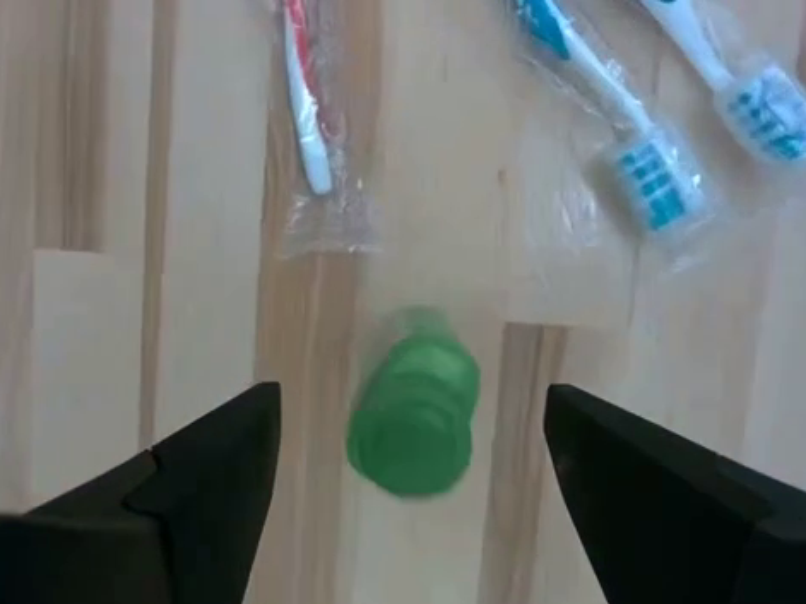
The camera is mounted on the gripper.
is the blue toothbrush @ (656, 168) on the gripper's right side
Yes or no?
yes
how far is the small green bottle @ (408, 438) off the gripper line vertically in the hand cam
7 millimeters down
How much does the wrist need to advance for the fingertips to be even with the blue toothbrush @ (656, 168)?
89 millimeters
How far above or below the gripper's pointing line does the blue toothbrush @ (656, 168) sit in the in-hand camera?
36 millimeters up
